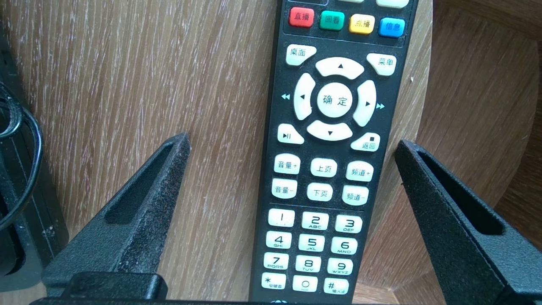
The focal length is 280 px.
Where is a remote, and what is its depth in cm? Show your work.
Position in the image: (328, 169)
Endpoints: (264, 143), (384, 155)
Size in pixels = √((384 - 264)² + (155 - 143)²) = 121 px
True size ≈ 4.9 cm
Distance from the camera = focal length × true size / size in pixels = 280 × 4.9 / 121 = 11.3 cm
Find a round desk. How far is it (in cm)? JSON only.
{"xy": [148, 76], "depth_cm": 12.3}
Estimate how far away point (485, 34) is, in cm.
20.9
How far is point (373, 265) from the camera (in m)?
0.277
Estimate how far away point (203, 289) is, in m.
0.160
